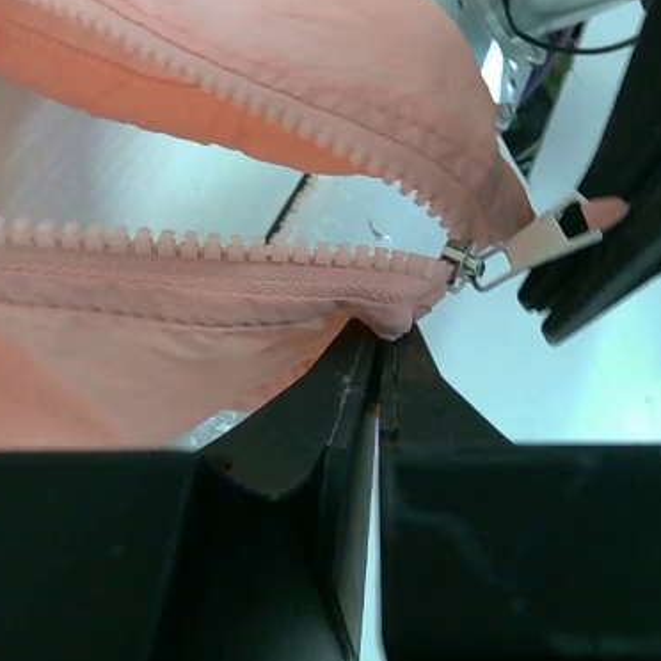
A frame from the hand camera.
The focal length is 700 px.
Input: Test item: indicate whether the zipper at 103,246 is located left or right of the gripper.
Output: left
